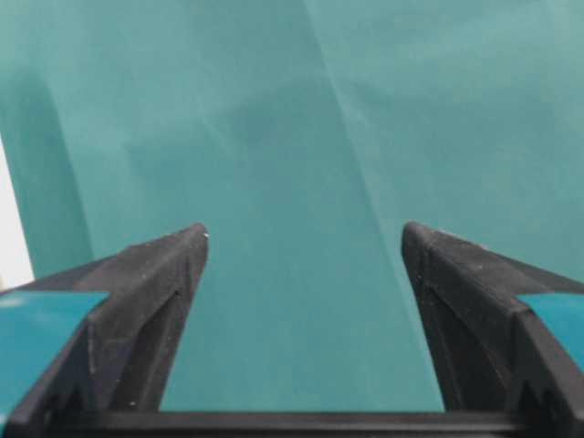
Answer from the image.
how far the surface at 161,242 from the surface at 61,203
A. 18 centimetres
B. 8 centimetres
A.
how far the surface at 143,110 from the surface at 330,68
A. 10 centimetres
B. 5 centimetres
A.
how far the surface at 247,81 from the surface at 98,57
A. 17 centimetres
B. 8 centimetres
B.
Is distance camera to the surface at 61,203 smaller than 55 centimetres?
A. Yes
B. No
A.
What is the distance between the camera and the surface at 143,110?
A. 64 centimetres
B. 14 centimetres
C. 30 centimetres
C.
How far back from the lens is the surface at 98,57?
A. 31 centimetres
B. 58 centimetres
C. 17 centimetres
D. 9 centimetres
A.
